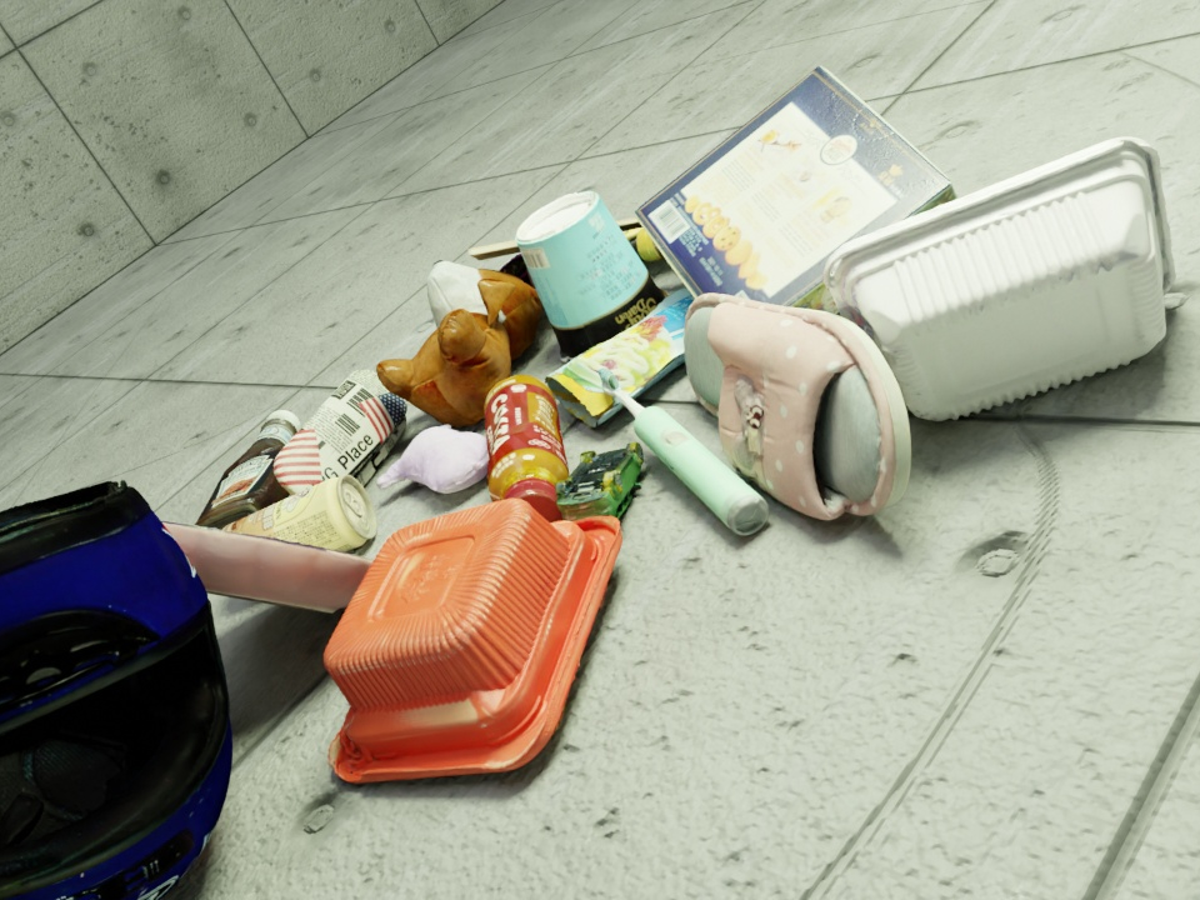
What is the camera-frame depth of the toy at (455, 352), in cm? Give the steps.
Opposite edges: (507, 273), (426, 413)
True size across the view: about 14.5 cm
Size in the image = sqrt((507 - 426)^2 + (413 - 273)^2) = 162 px
Focal length: about 1150 px
Distance from the camera = focal length * true size / size in the image = 1150 * 14.5 / 162 = 102.9 cm
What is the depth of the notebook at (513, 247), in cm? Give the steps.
Opposite edges: (469, 256), (641, 225)
True size across the view: about 16.5 cm
Size in the image = sqrt((641 - 469)^2 + (256 - 225)^2) = 175 px
Distance from the camera = focal length * true size / size in the image = 1150 * 16.5 / 175 = 108.4 cm
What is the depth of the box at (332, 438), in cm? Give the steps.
Opposite edges: (385, 388), (290, 493)
True size across the view: about 12.3 cm
Size in the image = sqrt((385 - 290)^2 + (493 - 388)^2) = 142 px
Distance from the camera = focal length * true size / size in the image = 1150 * 12.3 / 142 = 99.6 cm
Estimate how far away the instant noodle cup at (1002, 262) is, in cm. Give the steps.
Opposite edges: (835, 307), (1162, 182)
True size across the view: about 19.1 cm
Size in the image = sqrt((1162 - 835)^2 + (307 - 182)^2) = 350 px
Distance from the camera = focal length * true size / size in the image = 1150 * 19.1 / 350 = 62.8 cm
